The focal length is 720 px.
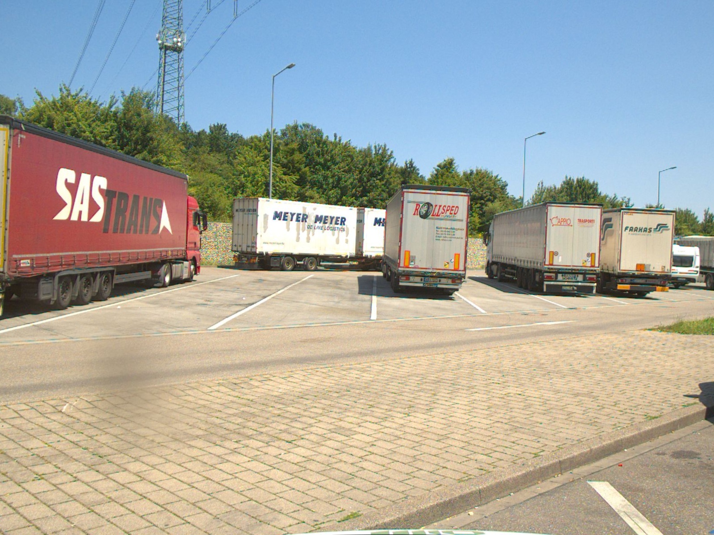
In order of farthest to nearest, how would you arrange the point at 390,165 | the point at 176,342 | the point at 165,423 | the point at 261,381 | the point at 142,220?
the point at 390,165 > the point at 142,220 > the point at 176,342 > the point at 261,381 > the point at 165,423

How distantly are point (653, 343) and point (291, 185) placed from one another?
4283cm

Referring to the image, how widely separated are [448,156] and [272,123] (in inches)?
1037

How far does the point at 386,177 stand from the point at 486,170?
17250 mm

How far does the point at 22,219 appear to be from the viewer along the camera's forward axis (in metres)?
15.4

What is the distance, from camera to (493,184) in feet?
238

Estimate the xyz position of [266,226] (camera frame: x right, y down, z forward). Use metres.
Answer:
(-5.29, -2.27, 42.36)

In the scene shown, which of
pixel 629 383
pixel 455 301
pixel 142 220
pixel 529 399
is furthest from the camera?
pixel 455 301

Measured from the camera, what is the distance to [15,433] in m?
5.70

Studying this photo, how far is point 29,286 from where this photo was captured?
16.6 meters

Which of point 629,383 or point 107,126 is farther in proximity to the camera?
point 107,126

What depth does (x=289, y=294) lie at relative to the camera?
2586 cm

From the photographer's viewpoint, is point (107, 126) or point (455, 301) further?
point (107, 126)

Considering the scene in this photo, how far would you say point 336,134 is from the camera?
6163cm

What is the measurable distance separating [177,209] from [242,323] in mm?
11275

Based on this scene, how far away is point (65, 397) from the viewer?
695 centimetres

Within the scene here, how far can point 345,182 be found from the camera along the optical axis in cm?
5803

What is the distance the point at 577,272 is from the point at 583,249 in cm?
197

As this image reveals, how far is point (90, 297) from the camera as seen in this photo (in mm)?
19449

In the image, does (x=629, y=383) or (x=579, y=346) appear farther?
(x=579, y=346)

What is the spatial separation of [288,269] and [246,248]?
293 cm

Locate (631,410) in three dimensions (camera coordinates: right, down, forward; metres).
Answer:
(2.72, 1.35, 7.03)

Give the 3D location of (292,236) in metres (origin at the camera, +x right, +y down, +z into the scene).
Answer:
(-3.85, -1.80, 43.75)
